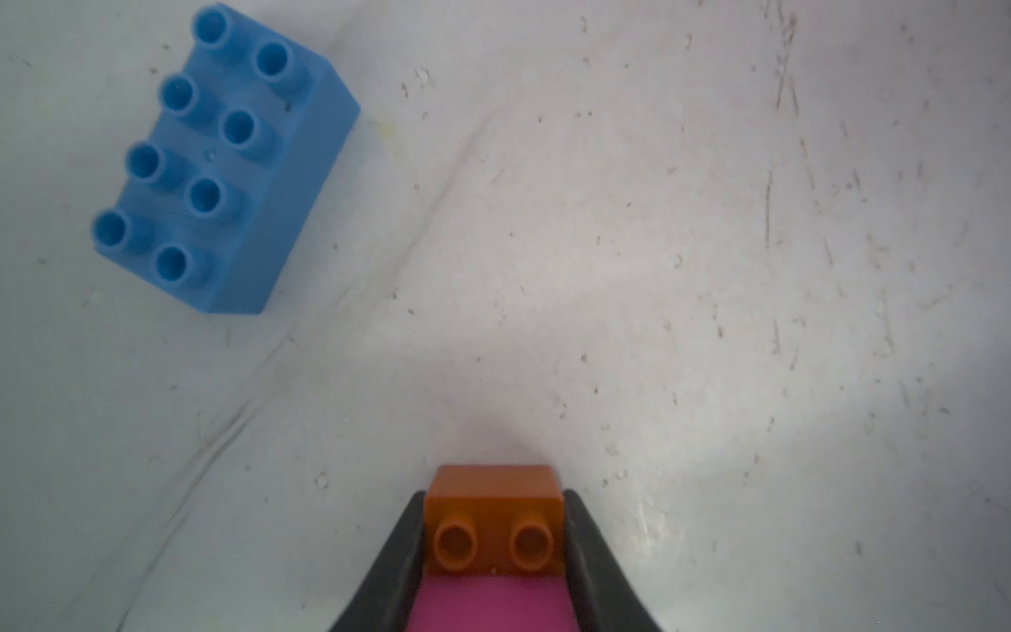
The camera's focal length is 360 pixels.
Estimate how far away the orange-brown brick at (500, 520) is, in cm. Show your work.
True size ≈ 3.0 cm
Edge pixels: (424, 520), (563, 520)
Apparent size = 563 - 424 = 139 px
Depth = focal length × true size / apparent size = 360 × 3.0 / 139 = 7.8 cm
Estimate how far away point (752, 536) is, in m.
0.097
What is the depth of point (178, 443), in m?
0.101
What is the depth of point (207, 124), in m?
0.083
